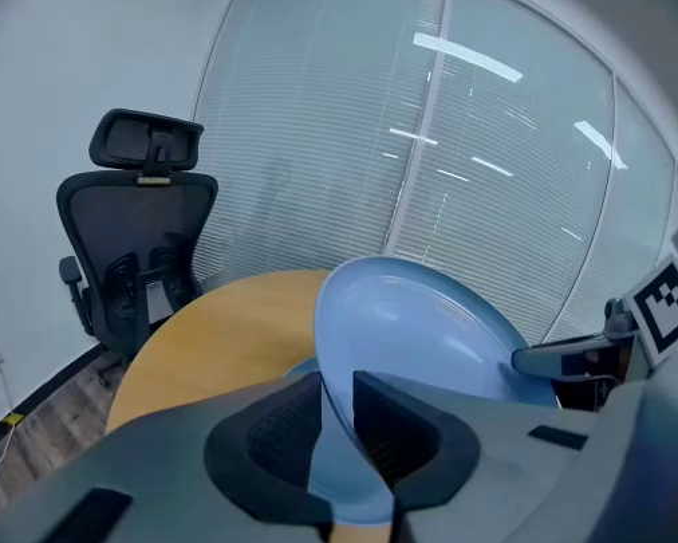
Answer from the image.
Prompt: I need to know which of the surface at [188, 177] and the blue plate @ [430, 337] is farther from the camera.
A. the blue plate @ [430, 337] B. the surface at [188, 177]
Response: B

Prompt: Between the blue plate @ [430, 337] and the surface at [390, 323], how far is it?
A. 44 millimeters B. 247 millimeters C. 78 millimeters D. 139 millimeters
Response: A

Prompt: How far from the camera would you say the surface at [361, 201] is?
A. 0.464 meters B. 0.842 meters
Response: B

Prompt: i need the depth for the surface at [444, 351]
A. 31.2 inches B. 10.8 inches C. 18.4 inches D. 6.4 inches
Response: D

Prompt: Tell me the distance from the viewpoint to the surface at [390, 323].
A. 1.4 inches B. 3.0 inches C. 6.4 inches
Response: C

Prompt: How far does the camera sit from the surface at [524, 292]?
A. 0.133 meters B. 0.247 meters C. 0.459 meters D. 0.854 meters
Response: D

